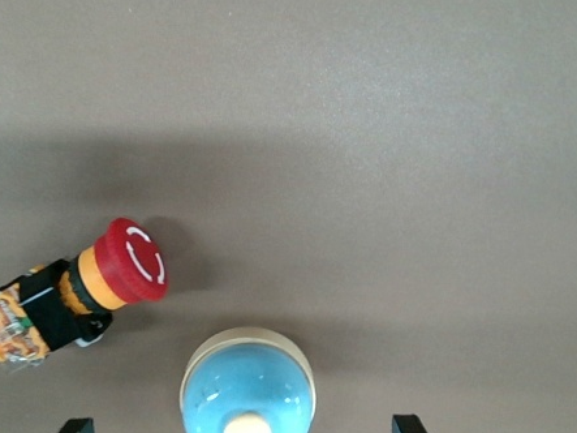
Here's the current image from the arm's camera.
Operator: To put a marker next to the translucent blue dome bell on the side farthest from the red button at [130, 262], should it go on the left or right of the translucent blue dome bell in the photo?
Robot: right
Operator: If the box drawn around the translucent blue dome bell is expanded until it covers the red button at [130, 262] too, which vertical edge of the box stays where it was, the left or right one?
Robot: right
